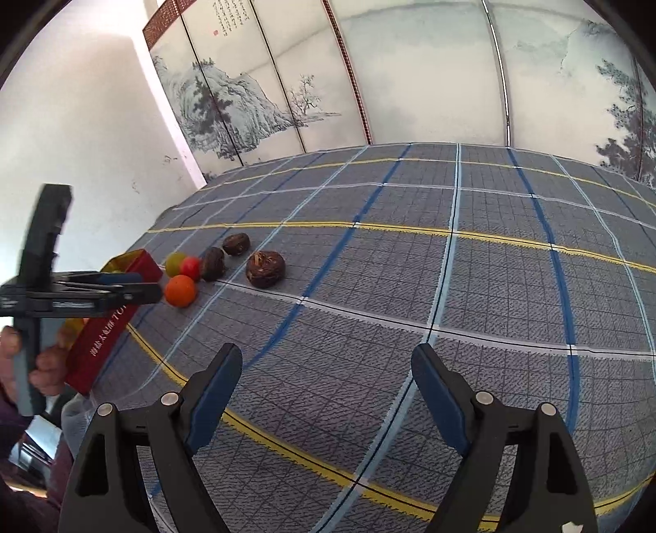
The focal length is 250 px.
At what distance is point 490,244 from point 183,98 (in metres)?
1.905

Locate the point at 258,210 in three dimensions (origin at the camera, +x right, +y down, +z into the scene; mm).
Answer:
(-110, -110, 388)

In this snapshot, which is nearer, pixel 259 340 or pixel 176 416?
pixel 176 416

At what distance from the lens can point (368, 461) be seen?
0.103m

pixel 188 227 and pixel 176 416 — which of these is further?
pixel 188 227

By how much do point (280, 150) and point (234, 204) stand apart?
98.3 cm

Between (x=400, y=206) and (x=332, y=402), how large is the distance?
227mm

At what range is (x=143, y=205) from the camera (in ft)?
4.662

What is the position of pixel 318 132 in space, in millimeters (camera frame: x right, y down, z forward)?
(-34, -659, 1002)

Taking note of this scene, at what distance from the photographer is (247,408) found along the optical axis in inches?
5.69

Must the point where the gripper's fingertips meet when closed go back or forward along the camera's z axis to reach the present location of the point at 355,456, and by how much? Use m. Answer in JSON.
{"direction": "back", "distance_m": 0.022}

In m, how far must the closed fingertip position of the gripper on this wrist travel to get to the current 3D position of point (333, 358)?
0.034

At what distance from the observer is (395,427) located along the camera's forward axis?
0.113 metres

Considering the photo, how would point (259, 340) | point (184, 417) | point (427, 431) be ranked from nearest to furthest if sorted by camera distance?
point (184, 417) → point (427, 431) → point (259, 340)

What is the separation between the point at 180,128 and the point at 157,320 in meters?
1.862

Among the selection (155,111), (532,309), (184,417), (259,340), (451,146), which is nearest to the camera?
(184,417)

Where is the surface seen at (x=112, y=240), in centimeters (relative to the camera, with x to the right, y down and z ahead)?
(-147.5, -26.5, 127.0)

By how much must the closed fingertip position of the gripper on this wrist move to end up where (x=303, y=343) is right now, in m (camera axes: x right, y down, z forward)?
(-0.017, 0.010, 0.046)

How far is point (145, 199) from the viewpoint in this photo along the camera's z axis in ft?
4.670

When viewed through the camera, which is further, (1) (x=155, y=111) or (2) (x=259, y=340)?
(1) (x=155, y=111)

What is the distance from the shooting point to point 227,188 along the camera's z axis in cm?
58.7

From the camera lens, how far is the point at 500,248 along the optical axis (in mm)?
184

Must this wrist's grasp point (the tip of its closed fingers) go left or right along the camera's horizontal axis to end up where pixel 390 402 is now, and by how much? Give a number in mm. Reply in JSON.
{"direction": "right", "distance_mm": 35}

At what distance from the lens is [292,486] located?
0.101 meters

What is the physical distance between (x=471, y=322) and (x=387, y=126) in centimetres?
82.1

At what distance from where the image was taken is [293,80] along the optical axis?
2.869 ft

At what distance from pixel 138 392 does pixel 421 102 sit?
0.940 meters
